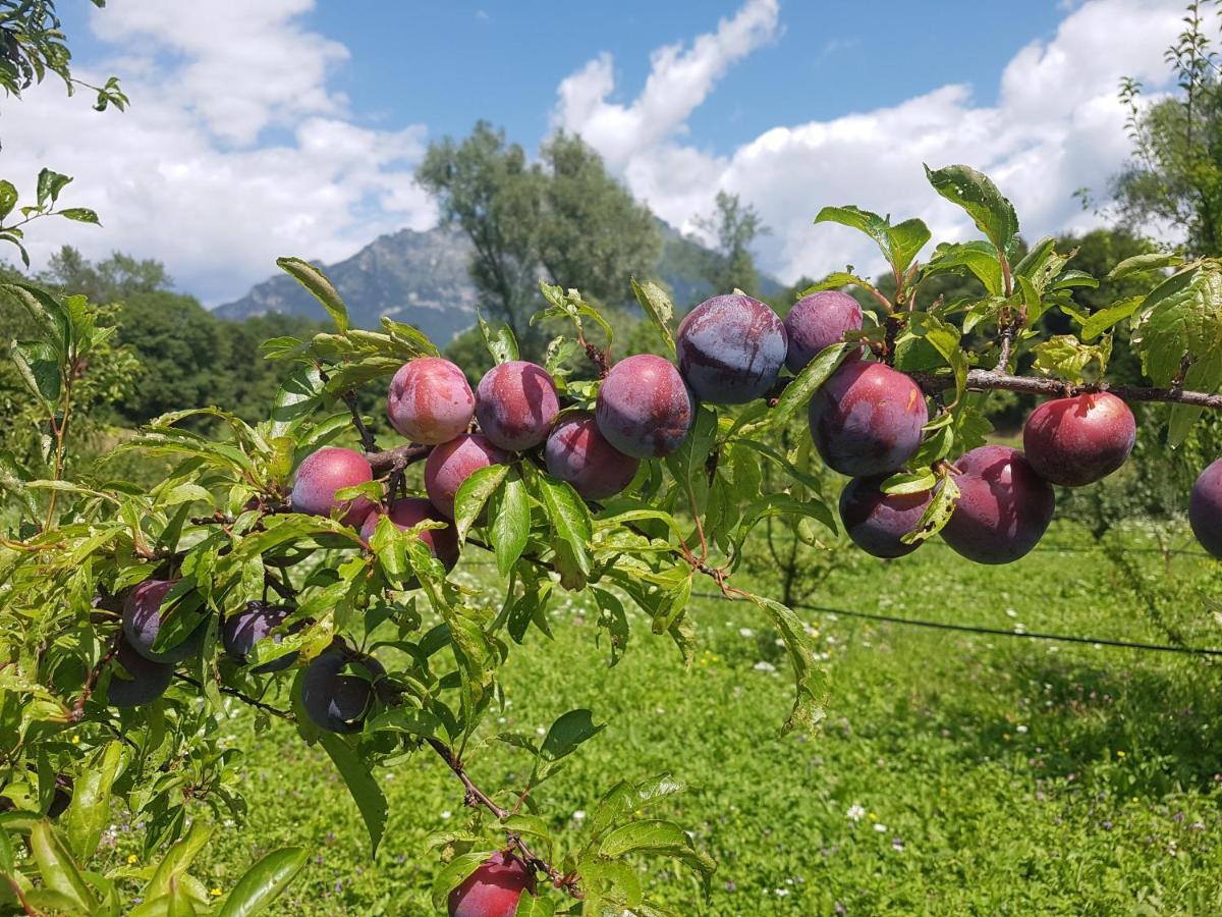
[request] What's the z-distance of point (296,400) from the camera?
(A) 442.0cm
(B) 99.3cm
(C) 47.1cm
(D) 209.5cm
[reply] C
[request] What's the z-distance of the green leaf at pixel (800,667) from the camera?
(A) 12.4cm
(B) 6.8cm
(C) 22.5cm
(D) 40.9cm
[reply] D
[request] What's the z-distance of the serrated leaf at pixel (979,203) from the camera?
(A) 14.6cm
(B) 23.6cm
(C) 9.0cm
(D) 38.3cm
[reply] D
[request] What's the z-distance of point (728,483) from the camera?
(A) 74.6cm
(B) 48.8cm
[reply] B
[request] What's the z-distance of the plum at pixel (998,506) from the camera?
(A) 19.4cm
(B) 40.7cm
[reply] B
[request] What's the z-distance of the brown branch at pixel (501,815) from the camera?
(A) 84.4cm
(B) 46.5cm
[reply] B
